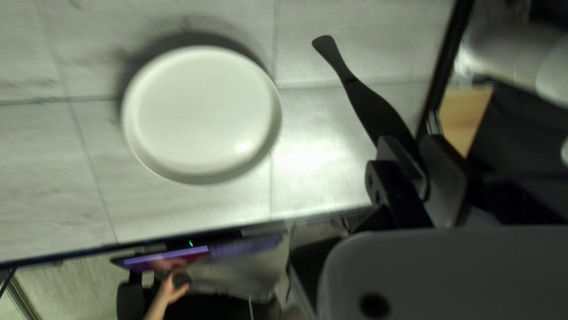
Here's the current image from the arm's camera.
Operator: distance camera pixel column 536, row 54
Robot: 47.2 cm.
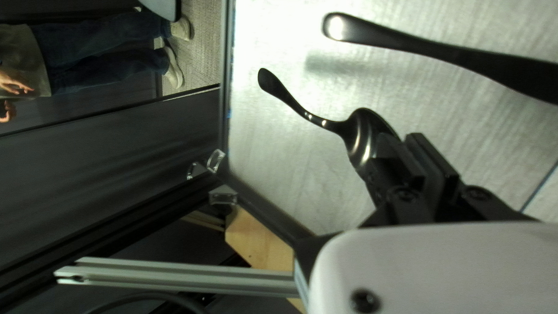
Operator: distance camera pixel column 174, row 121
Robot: 132.1 cm.
